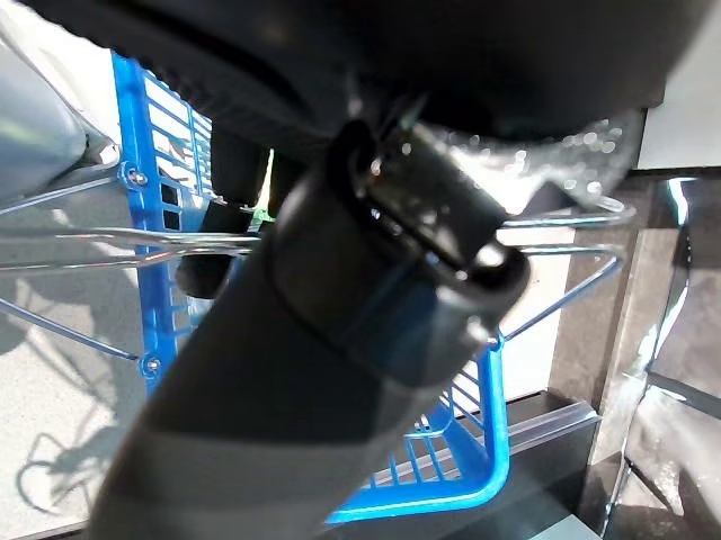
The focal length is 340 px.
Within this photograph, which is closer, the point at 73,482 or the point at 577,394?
the point at 73,482

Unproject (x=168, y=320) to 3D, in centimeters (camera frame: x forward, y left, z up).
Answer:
(21.3, 12.1, -2.2)

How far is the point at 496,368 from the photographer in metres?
0.248

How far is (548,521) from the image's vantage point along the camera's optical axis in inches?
33.38

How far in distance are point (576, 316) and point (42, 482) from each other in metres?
1.109

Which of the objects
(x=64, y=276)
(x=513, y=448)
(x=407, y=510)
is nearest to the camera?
(x=407, y=510)

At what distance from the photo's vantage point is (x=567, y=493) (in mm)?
856

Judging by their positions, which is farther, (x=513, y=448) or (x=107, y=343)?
(x=513, y=448)

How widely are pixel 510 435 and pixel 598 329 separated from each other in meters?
0.347

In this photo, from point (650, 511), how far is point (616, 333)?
561mm

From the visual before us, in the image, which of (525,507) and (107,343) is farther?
(525,507)

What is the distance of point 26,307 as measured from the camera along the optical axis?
1.390 feet

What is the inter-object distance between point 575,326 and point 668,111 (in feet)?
1.654

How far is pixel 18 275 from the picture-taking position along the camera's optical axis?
41.4 cm

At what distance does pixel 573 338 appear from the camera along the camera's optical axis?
2.914 ft

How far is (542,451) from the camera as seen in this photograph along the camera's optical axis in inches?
29.63

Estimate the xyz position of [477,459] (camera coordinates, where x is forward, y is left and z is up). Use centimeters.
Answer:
(27.0, -9.2, -13.9)

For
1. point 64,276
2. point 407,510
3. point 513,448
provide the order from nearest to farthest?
point 407,510
point 64,276
point 513,448

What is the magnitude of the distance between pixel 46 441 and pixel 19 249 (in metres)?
0.278

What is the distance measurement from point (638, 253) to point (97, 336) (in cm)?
101.9

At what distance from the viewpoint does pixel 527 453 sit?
728 mm

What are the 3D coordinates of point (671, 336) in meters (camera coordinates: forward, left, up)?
(0.849, -0.781, -0.130)

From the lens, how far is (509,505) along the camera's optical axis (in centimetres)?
74.3
